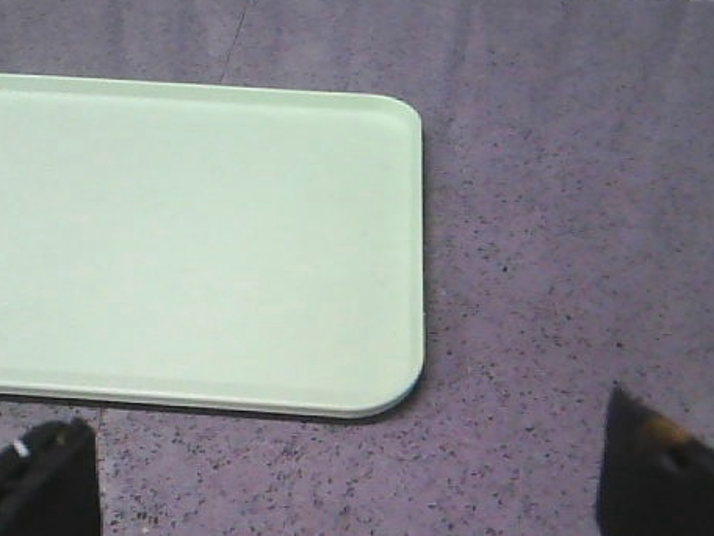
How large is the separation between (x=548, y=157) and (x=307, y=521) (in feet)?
0.948

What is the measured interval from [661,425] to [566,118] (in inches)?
17.68

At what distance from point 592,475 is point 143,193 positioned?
0.283 m

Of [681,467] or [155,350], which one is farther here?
[155,350]

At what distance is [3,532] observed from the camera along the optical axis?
0.286 ft

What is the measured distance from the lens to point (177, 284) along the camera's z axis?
39.1 cm

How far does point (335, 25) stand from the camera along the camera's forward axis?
62.2 centimetres

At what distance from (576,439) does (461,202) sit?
166 millimetres

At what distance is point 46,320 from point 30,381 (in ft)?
0.121

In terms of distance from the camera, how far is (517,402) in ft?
1.137

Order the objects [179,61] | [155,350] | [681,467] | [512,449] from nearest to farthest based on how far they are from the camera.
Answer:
1. [681,467]
2. [512,449]
3. [155,350]
4. [179,61]

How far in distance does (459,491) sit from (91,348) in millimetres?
179

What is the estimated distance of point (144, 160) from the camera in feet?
1.538

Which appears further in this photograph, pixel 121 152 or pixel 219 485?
pixel 121 152

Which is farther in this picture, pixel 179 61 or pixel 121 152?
pixel 179 61

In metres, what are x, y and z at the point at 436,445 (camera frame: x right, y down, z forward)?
(0.033, 0.075, 0.328)

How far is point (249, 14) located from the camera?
2.077 ft

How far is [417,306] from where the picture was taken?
15.14 inches

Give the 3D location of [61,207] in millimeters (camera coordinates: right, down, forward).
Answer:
(-167, -34, 432)

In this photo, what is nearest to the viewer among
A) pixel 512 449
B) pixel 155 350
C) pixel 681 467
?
pixel 681 467

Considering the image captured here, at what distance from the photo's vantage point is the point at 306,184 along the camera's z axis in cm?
45.8

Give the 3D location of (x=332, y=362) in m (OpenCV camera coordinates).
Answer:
(-0.011, 0.044, 0.357)

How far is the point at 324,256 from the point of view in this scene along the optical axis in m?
0.411
